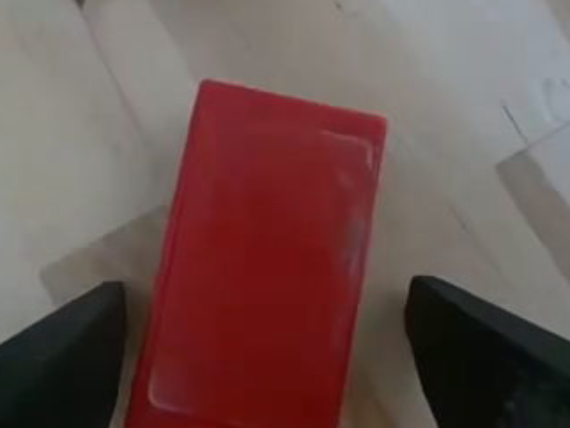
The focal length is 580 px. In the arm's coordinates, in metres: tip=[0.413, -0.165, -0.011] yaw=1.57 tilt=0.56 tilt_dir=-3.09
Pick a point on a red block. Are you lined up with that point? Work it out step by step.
Red block: pixel (261, 296)
Spot straight below the gripper: (272, 303)
Error right in the image ≈ -0.002 m
Error up in the image ≈ 0.001 m
Image right, in the arm's axes = (cos(yaw), sin(yaw)) = (cos(1.57), sin(1.57)) = (0.001, 1.000)
Image up, in the arm's axes = (-sin(yaw), cos(yaw)) = (-1.000, 0.001)
Move = error right × image right + error up × image up = -0.002 × (0.001, 1.000) + 0.001 × (-1.000, 0.001) = (-0.001, -0.002) m
Target = tip + move = (0.413, -0.165) + (-0.001, -0.002) = (0.412, -0.167) m
Distance to move = √((-0.001)² + (-0.002)²) = 0.002 m
Lined up (within 0.02 m)? 0.002 < 0.02, so yes
